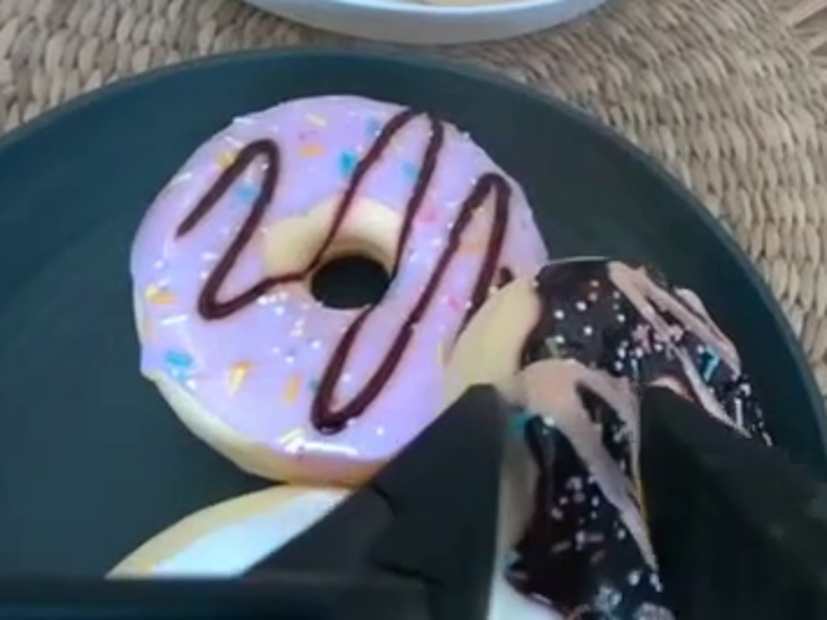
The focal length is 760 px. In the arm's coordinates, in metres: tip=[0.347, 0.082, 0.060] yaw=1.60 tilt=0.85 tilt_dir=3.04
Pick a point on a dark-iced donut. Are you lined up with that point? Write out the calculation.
Dark-iced donut: at (616, 444)
Where the gripper would land if it went straight down: (587, 428)
Offset right in the picture ≈ 0.004 m
Offset up in the picture ≈ -0.003 m
Picture right, in the arm's axes = (cos(yaw), sin(yaw)) = (cos(1.60), sin(1.60)) = (-0.029, 1.000)
Picture up, in the arm's axes = (-sin(yaw), cos(yaw)) = (-1.000, -0.029)
Move = offset right * picture right + offset up * picture up = 0.004 * (-0.029, 1.000) + (-0.003) * (-1.000, -0.029) = (0.003, 0.004) m
Goal = tip + move = (0.347, 0.082) + (0.003, 0.004) = (0.350, 0.086) m
Length of the move = sqrt(0.003^2 + 0.004^2) = 0.005 m
Lined up (within 0.02 m)? 0.005 < 0.02, so yes
